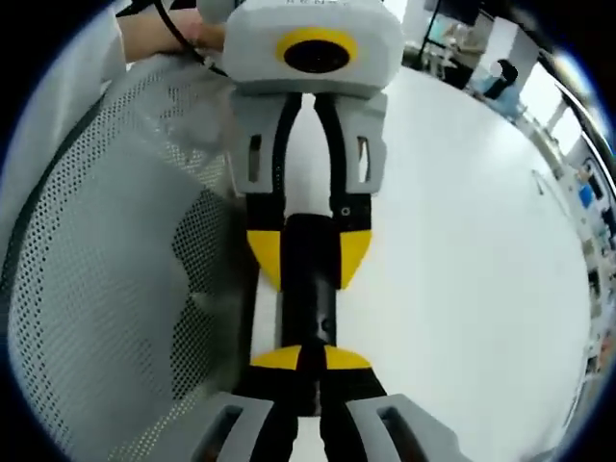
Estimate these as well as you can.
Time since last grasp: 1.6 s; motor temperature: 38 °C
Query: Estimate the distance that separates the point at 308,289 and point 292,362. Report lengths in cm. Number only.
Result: 6.3
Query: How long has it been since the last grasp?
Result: It has been 1.6 seconds since the last grasp.
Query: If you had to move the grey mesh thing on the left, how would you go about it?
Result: Lift it gently by its rim
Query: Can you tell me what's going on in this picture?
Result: Two grey grippers with yellow-and-black tips meet at a long black object over a white table, beside a grey mesh container.
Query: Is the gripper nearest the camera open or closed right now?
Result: Closed on a black object
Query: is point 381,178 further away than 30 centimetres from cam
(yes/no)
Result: No.
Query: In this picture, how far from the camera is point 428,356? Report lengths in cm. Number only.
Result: 13.0
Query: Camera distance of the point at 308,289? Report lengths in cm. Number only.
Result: 14.4
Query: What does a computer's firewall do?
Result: Blocks unwanted network traffic
